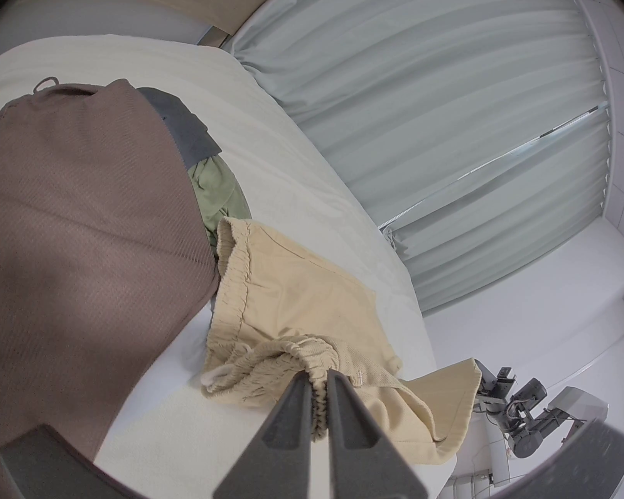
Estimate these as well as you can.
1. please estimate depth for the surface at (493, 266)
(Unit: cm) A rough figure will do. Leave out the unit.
147
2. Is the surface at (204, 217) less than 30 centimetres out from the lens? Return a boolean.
True
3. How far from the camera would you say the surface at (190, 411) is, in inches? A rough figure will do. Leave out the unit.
4
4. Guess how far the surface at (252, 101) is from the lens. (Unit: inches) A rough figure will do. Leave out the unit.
23
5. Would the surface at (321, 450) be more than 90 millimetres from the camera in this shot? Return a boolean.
True
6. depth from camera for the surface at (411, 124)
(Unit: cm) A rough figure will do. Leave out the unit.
93
